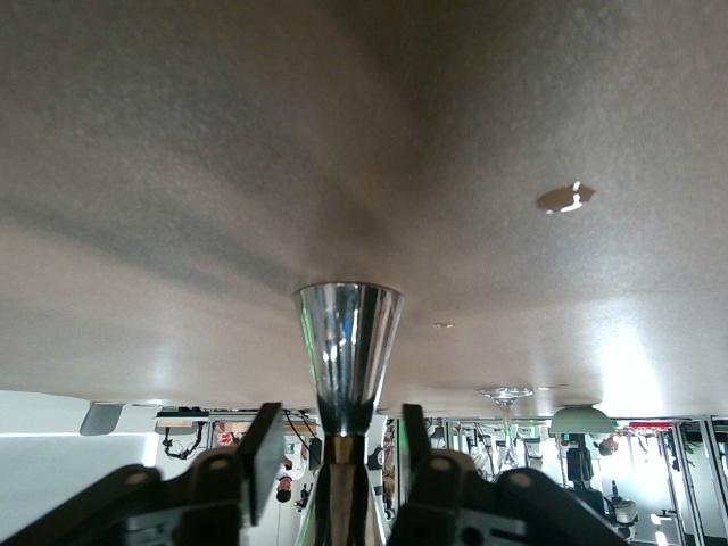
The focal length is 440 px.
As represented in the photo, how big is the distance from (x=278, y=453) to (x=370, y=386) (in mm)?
44

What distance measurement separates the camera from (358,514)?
0.436 feet

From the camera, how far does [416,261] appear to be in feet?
0.418

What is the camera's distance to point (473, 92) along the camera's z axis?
0.064m

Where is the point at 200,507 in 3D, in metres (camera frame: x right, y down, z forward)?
(-0.035, 0.048, 0.092)

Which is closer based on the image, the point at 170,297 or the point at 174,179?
the point at 174,179

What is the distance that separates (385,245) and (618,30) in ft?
0.235

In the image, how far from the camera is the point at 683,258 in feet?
0.409

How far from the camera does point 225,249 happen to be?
0.392ft

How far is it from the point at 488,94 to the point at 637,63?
1.9 centimetres

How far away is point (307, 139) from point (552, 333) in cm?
18.8

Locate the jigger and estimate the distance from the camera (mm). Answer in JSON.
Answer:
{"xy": [348, 341], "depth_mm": 148}

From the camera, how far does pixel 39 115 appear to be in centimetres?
6.9

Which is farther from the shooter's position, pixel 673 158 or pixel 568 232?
pixel 568 232

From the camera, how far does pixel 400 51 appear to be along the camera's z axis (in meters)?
0.057

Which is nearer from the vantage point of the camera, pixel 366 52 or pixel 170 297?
pixel 366 52

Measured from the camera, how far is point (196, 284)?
150mm

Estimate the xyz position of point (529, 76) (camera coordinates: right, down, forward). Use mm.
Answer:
(22, -28, 61)
